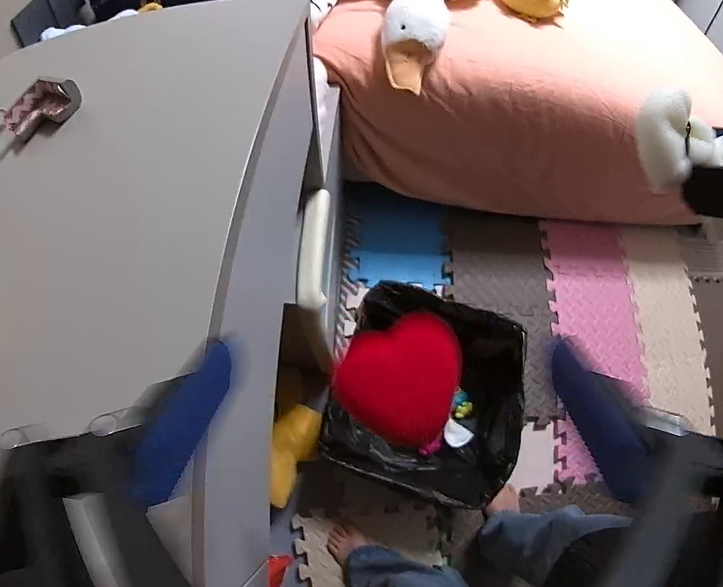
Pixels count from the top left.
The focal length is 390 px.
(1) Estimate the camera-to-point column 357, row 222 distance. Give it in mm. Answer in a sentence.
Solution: The depth is 1058 millimeters.
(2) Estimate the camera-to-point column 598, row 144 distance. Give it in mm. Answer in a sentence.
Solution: The depth is 753 millimeters.
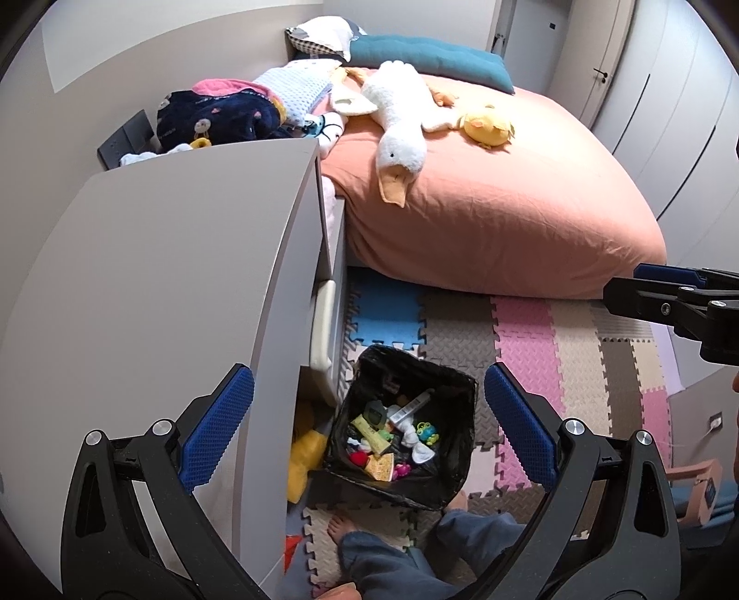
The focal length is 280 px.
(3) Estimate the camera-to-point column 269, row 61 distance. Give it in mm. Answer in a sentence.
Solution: The depth is 993 millimeters.
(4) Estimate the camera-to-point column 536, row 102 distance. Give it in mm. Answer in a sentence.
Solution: The depth is 1342 millimeters.
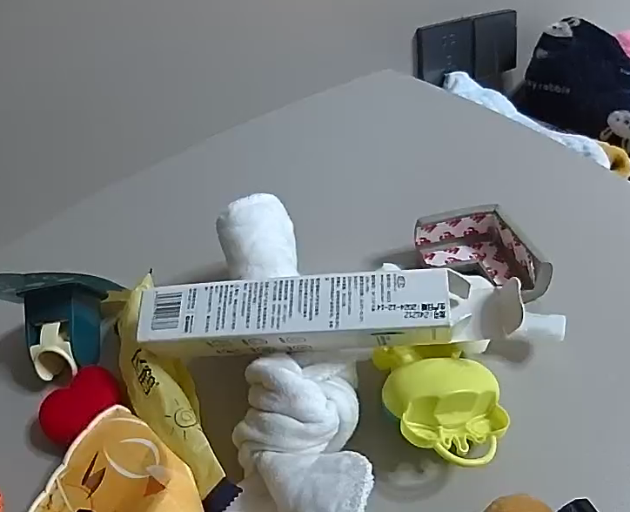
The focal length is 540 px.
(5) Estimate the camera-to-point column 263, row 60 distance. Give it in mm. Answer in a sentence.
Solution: The depth is 475 millimeters.
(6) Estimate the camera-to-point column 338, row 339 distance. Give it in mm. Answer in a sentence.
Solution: The depth is 220 millimeters.
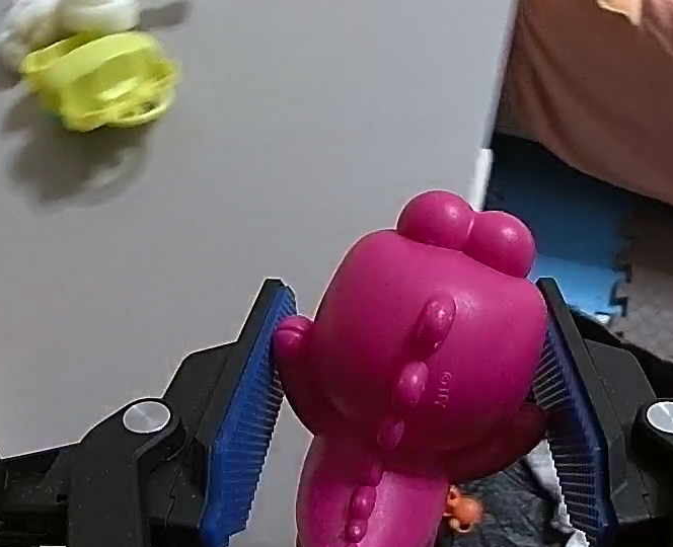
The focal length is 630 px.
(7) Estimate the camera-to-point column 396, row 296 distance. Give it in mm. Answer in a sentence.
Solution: The depth is 91 millimeters.
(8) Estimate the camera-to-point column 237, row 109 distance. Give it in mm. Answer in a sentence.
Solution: The depth is 247 millimeters.
